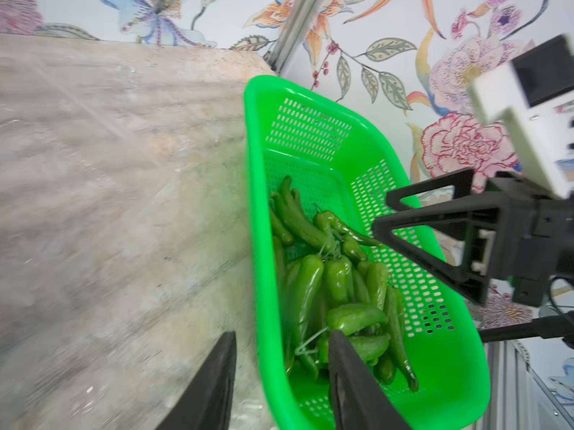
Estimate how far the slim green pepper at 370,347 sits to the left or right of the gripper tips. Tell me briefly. Taken left-right from the claw, the slim green pepper at 370,347 is located 76 millimeters right.
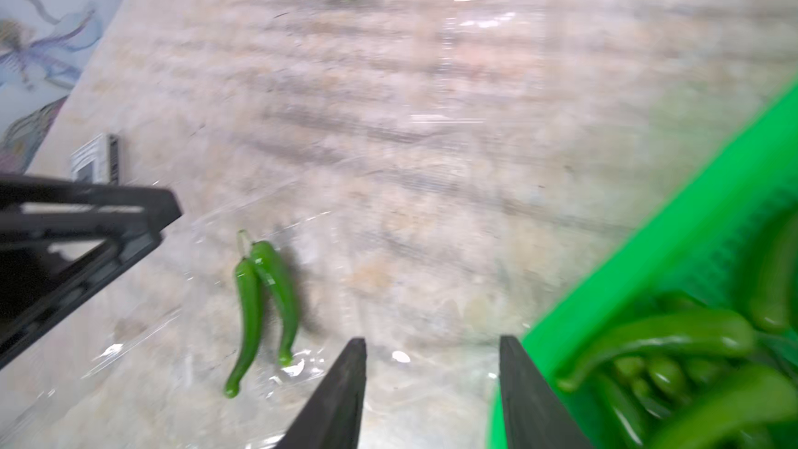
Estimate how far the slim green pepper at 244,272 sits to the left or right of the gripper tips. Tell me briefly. Taken left-right from the claw, the slim green pepper at 244,272 is located 171 millimeters left.
